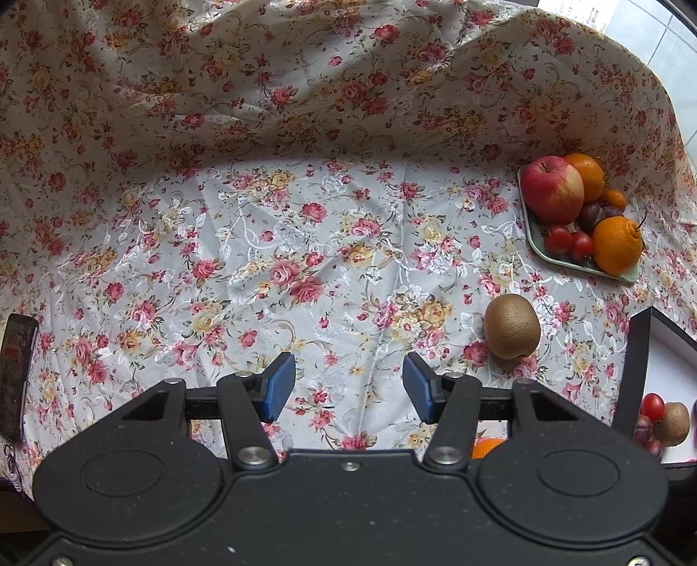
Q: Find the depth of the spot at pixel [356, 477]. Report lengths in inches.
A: 2.1 in.
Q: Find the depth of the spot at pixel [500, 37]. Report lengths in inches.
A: 9.5 in.
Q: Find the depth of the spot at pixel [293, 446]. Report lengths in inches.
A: 9.1 in.
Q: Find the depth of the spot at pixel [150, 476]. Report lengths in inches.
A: 1.8 in.
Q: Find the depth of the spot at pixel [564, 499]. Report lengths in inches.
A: 1.6 in.
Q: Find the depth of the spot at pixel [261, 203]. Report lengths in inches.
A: 12.7 in.
